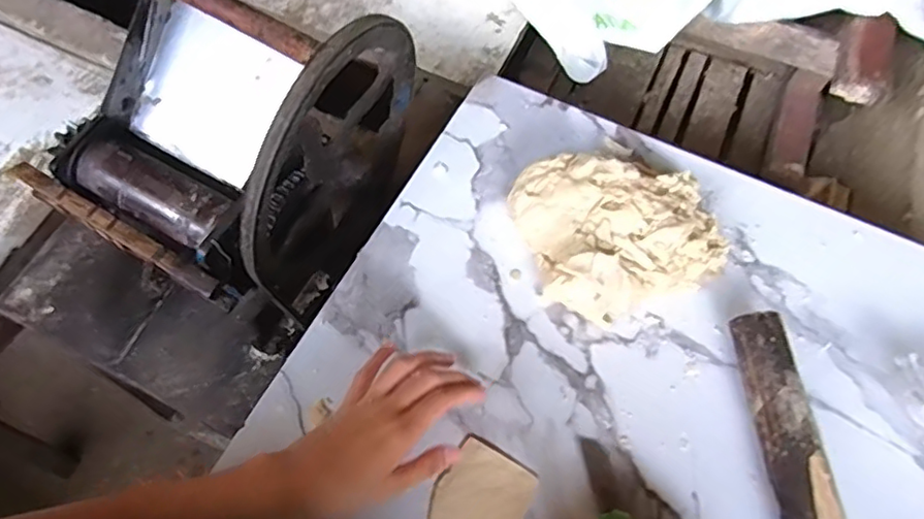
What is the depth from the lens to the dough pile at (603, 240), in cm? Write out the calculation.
Opposite edges: (540, 290), (715, 219)
Real size across the view ≈ 15.3 cm
Apparent size = sqrt((715 - 540)^2 + (290 - 219)^2) = 189 px
Focal length ≈ 620 px
Depth = focal length * real size / apparent size = 620 * 15.3 / 189 = 50.2 cm
